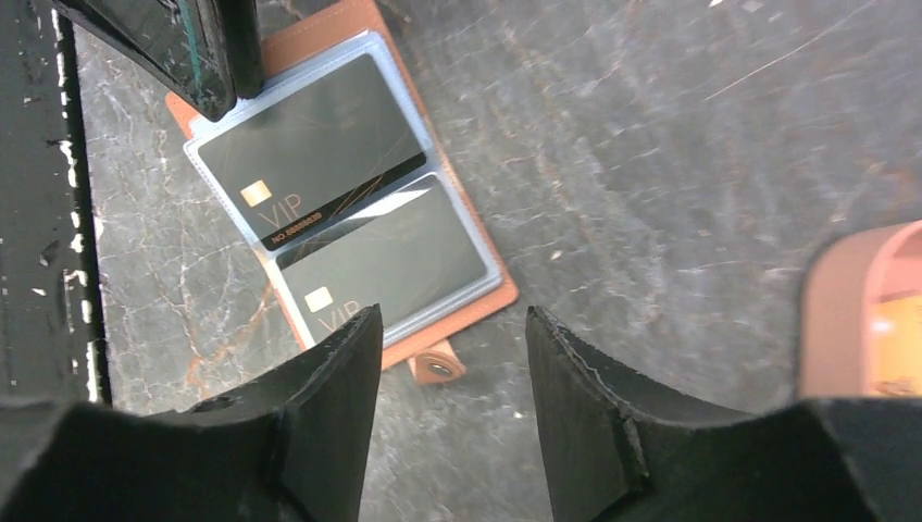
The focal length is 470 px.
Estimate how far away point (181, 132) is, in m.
0.235
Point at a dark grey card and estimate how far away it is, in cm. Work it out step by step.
Pixel: (309, 157)
Edges: (232, 200), (398, 106)
Apparent size = √((398 - 232)² + (200 - 106)²) = 191 px
Actual size ≈ 8.5 cm
Depth = focal length × actual size / apparent size = 470 × 8.5 / 191 = 20.9 cm
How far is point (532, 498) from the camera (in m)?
0.224
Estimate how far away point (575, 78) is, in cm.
23.8
